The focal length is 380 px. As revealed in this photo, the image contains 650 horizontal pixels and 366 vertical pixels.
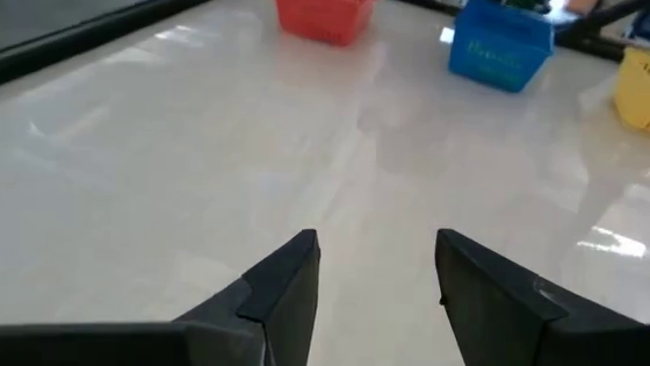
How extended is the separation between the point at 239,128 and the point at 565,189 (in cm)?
28.6

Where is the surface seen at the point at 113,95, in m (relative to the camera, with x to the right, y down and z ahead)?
(-0.181, -0.075, 0.328)

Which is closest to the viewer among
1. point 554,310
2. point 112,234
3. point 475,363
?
point 554,310

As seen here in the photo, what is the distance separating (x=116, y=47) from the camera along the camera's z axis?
39.4cm

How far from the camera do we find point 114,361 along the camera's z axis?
0.124ft

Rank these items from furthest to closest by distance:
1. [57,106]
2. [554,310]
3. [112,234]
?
[57,106]
[112,234]
[554,310]

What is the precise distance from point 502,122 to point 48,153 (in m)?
0.396

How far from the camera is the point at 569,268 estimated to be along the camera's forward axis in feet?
0.826

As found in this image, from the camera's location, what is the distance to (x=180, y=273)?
0.204 metres

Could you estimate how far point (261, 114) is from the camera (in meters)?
0.339

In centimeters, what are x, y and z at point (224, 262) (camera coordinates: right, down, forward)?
(-5.6, 4.5, 21.5)

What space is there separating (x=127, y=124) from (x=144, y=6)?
8.28 inches

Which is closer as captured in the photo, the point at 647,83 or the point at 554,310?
the point at 554,310

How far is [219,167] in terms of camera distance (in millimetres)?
279

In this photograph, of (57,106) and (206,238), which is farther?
(57,106)

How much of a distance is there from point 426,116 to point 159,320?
29.7 cm

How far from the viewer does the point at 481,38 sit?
1.366ft

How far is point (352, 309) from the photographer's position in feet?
0.671

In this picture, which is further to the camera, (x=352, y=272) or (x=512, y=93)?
(x=512, y=93)

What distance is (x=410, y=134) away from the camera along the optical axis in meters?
0.349

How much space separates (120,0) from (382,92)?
2932 millimetres

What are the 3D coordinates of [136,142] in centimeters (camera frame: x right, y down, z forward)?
(-14.0, -3.0, 28.6)

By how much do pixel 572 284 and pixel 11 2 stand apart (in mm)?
3101
